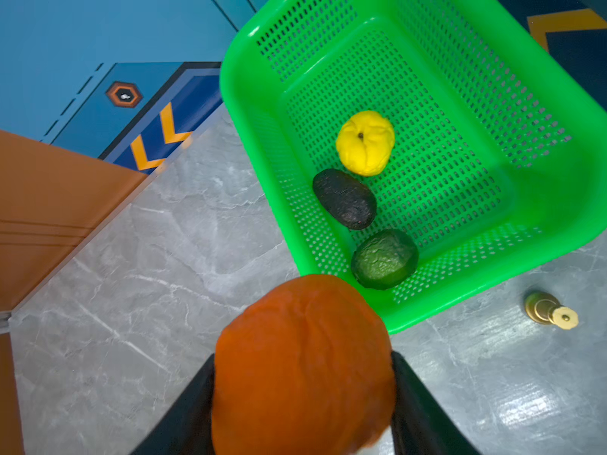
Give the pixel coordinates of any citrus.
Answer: (365, 141)
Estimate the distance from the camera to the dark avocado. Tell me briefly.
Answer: 287 mm.
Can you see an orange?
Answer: yes
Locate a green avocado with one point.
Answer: (384, 258)
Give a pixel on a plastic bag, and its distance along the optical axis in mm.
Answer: I can't spot any plastic bag.
